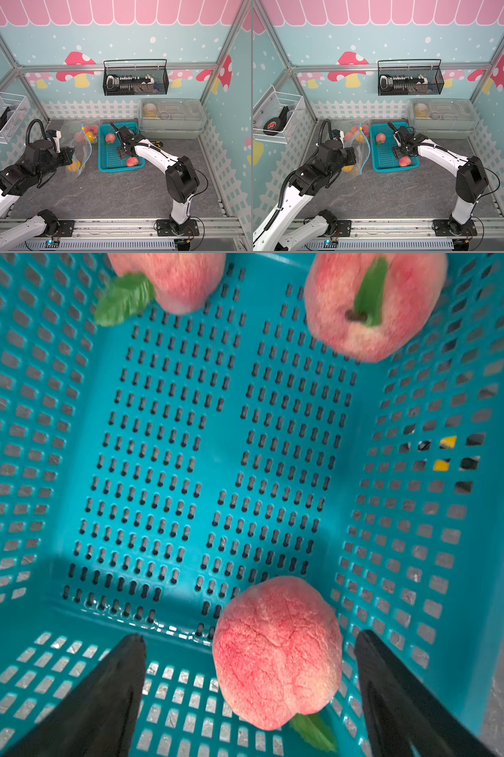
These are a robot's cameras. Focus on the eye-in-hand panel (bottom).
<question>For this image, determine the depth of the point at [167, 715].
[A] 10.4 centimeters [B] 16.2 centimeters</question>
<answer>B</answer>
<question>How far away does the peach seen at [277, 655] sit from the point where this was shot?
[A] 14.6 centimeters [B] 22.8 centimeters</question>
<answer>A</answer>
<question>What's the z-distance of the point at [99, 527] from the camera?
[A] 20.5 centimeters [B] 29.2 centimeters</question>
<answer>A</answer>
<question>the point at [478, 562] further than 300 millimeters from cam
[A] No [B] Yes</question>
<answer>A</answer>
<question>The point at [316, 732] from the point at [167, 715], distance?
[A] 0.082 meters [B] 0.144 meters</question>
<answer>A</answer>
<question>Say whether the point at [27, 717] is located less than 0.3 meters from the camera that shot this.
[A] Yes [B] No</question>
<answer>A</answer>
